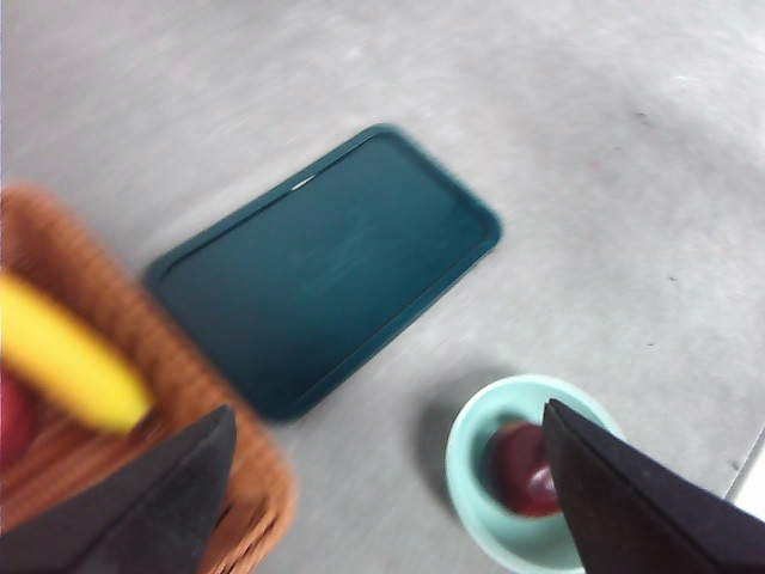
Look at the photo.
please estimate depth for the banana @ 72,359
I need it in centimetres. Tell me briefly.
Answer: The banana @ 72,359 lies at roughly 32.6 cm from the camera.
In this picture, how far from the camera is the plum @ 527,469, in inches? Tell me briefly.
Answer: The camera is separated from the plum @ 527,469 by 13.5 in.
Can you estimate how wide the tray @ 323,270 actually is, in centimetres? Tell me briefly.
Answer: The breadth of the tray @ 323,270 is about 16.5 cm.
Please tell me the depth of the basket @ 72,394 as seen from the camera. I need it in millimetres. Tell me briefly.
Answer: The distance between the lens and the basket @ 72,394 is 322 mm.
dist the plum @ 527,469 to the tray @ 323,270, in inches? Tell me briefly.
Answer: Straight-line distance, the plum @ 527,469 to the tray @ 323,270: 8.3 in.
